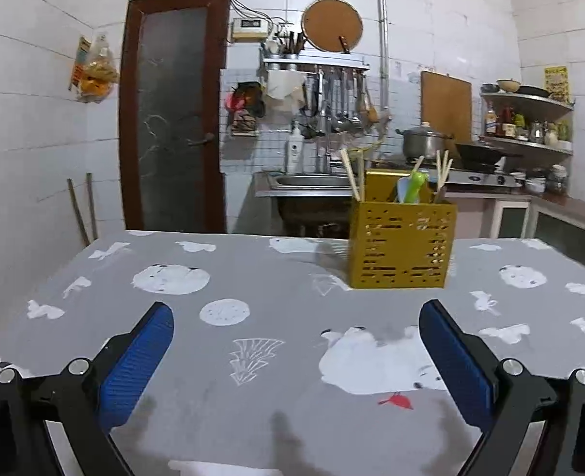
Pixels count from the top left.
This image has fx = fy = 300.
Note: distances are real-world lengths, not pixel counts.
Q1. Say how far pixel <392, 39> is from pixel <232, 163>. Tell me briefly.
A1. I'd say 1.25 m.

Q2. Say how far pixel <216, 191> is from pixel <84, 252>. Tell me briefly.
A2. I'd say 1.22 m.

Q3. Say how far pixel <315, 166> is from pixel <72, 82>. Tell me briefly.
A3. I'd say 1.51 m.

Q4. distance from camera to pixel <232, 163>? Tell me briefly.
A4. Pixel <232, 163> sits about 1.61 m away.

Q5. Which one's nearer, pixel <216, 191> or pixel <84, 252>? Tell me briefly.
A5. Pixel <84, 252>, by the look of it.

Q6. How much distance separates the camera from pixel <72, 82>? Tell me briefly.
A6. Its depth is about 1.15 m.

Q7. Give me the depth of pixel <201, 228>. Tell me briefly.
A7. Maybe 1.73 m.

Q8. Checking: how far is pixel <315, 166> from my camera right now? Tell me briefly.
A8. Approximately 1.65 m.

